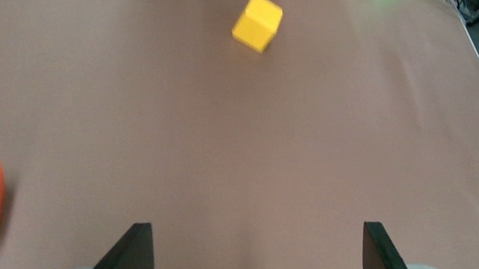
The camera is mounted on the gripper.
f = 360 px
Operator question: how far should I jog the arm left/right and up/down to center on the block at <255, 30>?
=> 2.6 cm left, 12.1 cm up.
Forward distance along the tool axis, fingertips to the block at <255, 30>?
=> Roughly 33.4 cm.
